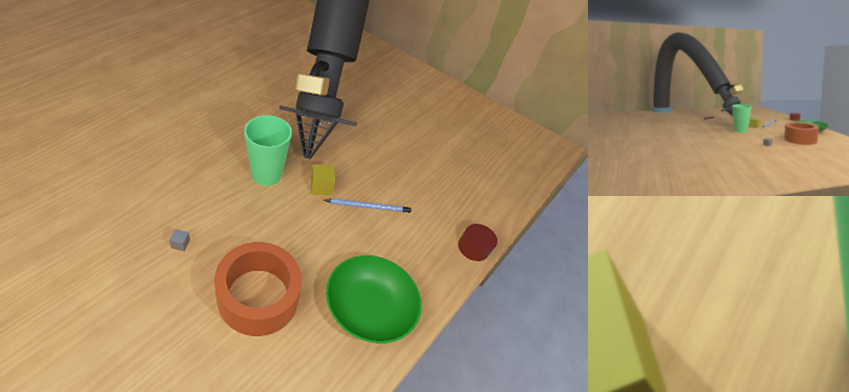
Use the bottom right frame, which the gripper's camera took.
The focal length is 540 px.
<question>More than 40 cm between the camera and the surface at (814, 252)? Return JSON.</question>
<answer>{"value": false}</answer>
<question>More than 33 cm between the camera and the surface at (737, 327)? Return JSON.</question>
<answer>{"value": false}</answer>
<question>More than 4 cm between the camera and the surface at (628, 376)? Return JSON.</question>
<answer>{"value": true}</answer>
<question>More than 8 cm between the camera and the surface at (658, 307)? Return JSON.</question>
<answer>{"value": true}</answer>
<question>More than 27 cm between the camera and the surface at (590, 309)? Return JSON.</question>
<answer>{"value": false}</answer>
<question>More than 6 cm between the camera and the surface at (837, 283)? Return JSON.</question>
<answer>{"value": true}</answer>
